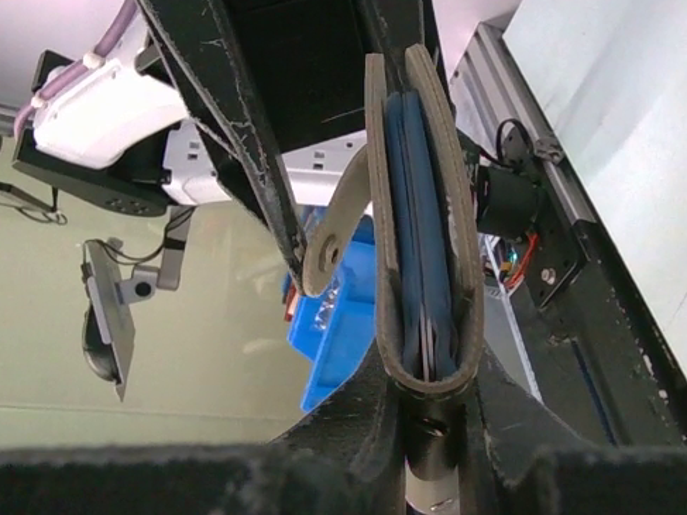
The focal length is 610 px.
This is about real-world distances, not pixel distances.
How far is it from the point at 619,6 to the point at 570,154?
5.24 inches

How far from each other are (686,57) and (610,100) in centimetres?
8.1

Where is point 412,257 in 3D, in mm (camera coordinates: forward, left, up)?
(102, -12, 0)

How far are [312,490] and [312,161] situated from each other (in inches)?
19.14

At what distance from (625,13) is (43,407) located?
1536mm

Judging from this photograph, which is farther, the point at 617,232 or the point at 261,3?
the point at 617,232

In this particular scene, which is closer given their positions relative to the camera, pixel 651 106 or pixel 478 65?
pixel 651 106

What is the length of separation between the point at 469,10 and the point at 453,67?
0.082 meters

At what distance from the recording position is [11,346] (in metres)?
1.505

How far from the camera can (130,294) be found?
37.43 inches

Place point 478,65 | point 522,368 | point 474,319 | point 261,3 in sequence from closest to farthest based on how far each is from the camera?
point 474,319, point 261,3, point 522,368, point 478,65

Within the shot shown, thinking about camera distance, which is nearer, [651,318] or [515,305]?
[651,318]

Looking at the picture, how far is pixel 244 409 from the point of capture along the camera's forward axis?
1685mm

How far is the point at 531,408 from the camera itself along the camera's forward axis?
89mm

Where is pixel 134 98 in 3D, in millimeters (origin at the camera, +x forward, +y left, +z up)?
(386, 122, 95)

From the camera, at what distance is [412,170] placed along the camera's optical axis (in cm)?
10.7

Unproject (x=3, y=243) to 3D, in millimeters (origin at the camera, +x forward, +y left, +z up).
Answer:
(1436, 724, 30)

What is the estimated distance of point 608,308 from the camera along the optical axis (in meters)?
0.447

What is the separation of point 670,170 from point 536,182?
158mm

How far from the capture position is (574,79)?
544 millimetres

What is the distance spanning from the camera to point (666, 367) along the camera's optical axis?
1.283 ft

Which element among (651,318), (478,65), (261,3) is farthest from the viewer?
(478,65)

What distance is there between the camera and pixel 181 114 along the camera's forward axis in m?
0.399
